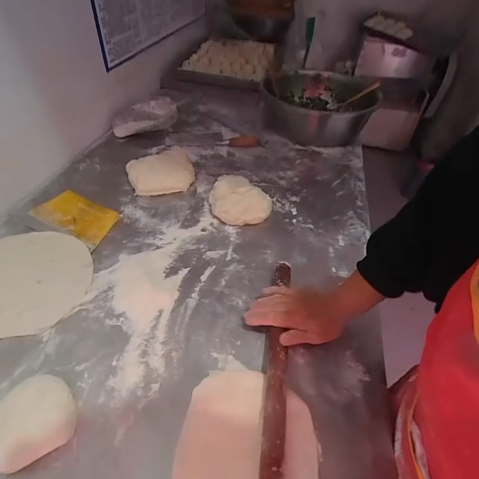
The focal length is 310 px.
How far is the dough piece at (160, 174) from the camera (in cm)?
79.8
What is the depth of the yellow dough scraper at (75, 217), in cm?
68.4
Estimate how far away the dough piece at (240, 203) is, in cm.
74.6
